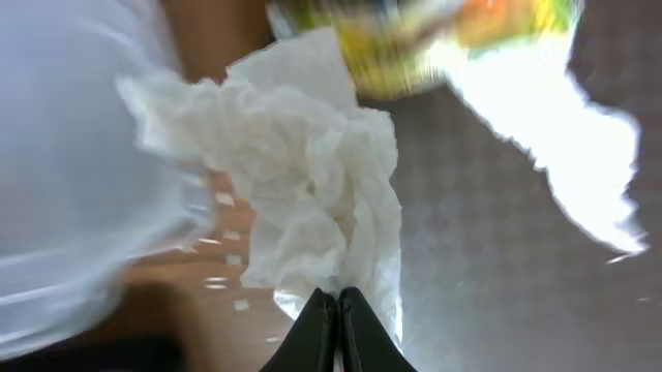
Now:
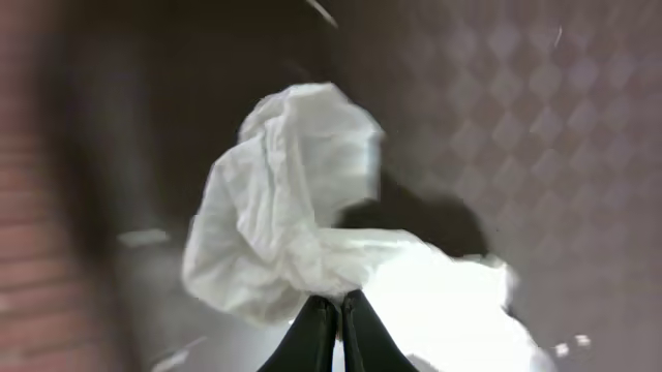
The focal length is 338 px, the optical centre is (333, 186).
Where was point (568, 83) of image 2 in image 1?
[614, 51]
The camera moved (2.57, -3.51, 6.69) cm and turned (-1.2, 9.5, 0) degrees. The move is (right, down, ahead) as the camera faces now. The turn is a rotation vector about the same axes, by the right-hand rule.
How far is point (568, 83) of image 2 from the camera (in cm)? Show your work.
In image 1: (614, 51)
Lens distortion: small
Without the rotation = (614, 51) rotated by (1.2, -9.5, 0) degrees = (532, 58)
Disparity in x = 532 − 568 = -36 px
Pixels from centre = 532 − 333 = 199 px
Depth = (focal length × move right − pixels from centre × move ahead) / disparity = (338 × 2.57 − 199 × 6.69) / (-36) = (868.66 − 1331.31) / (-36) = -462.65 / (-36) = 12.9 cm
